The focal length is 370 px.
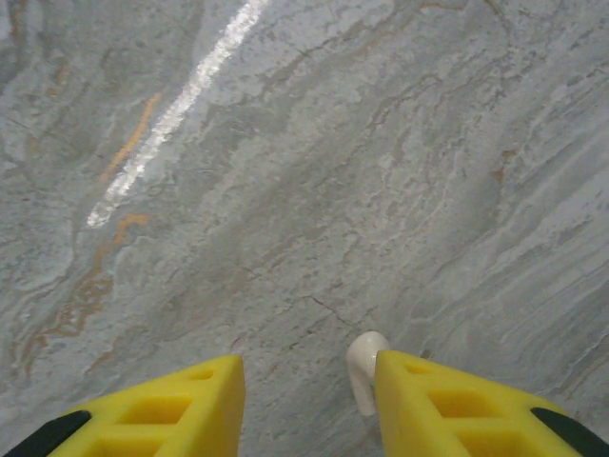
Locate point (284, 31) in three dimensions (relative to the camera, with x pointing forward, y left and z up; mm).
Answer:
(121, 7, 65)

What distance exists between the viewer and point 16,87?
0.12 metres

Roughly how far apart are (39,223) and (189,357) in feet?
0.23

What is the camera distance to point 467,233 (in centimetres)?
12.7

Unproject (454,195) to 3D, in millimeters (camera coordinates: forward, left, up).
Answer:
(126, -51, 11)

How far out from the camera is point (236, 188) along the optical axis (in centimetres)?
12.7

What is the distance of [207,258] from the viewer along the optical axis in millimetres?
129

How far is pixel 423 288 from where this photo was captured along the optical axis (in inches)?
5.10

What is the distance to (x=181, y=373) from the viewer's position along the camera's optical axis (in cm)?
7.9

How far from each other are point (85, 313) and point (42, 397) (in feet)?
0.12

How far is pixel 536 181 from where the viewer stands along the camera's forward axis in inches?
4.93

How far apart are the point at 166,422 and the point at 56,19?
13.0 cm

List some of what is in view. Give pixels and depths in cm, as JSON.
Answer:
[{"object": "tabletop", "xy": [286, 143], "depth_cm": 12.5}]

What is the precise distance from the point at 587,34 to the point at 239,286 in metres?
0.14

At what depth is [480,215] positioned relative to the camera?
12.7cm
